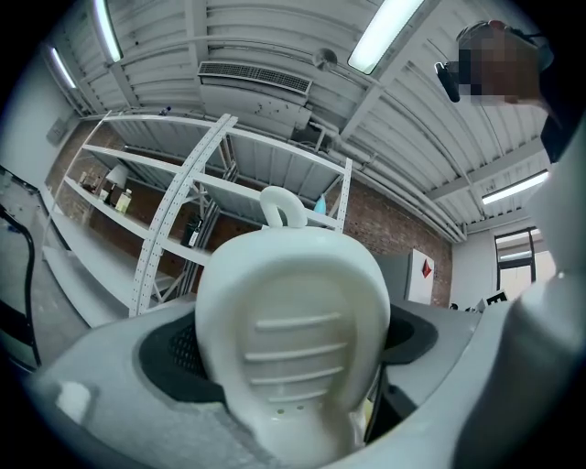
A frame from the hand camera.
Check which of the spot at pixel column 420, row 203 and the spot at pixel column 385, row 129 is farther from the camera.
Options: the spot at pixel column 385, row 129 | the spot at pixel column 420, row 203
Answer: the spot at pixel column 420, row 203
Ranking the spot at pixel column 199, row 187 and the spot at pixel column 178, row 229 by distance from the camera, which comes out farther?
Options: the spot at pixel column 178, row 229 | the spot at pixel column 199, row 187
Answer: the spot at pixel column 178, row 229
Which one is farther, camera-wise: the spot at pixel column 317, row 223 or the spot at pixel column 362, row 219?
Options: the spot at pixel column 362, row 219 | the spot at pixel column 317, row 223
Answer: the spot at pixel column 362, row 219
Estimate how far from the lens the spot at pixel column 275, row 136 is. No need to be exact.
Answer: 5 ft
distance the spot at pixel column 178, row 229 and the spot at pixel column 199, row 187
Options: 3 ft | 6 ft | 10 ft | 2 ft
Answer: 2 ft
